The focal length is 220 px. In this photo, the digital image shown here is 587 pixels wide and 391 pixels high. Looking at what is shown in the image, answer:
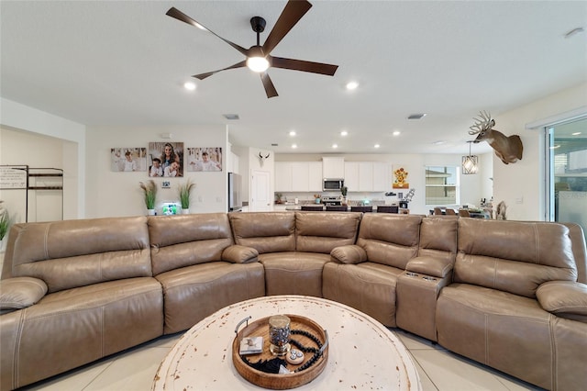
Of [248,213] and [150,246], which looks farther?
[248,213]

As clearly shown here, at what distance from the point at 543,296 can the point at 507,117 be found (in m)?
3.70

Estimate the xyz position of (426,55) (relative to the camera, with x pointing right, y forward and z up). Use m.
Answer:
(1.32, 2.15, 1.39)

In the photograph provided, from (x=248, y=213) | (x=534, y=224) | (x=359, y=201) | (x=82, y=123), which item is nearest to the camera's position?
(x=534, y=224)

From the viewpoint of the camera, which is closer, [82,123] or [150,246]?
[150,246]

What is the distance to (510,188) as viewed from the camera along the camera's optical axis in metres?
3.80

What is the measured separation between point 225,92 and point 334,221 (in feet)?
7.66

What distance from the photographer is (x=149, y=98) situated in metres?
3.21

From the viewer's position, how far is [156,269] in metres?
2.26

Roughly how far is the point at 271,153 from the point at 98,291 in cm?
562

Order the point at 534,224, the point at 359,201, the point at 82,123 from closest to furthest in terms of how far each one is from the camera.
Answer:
the point at 534,224, the point at 82,123, the point at 359,201

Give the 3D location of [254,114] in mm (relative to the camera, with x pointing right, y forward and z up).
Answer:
(-694, 3867, 1445)

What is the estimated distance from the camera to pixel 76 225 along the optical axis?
206 centimetres

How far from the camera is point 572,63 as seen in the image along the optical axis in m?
2.32

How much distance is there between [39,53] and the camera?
7.02ft

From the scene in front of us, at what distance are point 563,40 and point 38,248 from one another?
4.96m

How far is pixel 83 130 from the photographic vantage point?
450 cm

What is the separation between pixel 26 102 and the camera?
334 cm

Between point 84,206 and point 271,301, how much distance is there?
5140 mm

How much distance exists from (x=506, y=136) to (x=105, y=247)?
606cm

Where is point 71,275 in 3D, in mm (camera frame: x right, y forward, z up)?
(-1920, 1875, -693)

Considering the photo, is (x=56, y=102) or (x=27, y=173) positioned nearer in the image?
(x=56, y=102)

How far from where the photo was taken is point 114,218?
2.24m
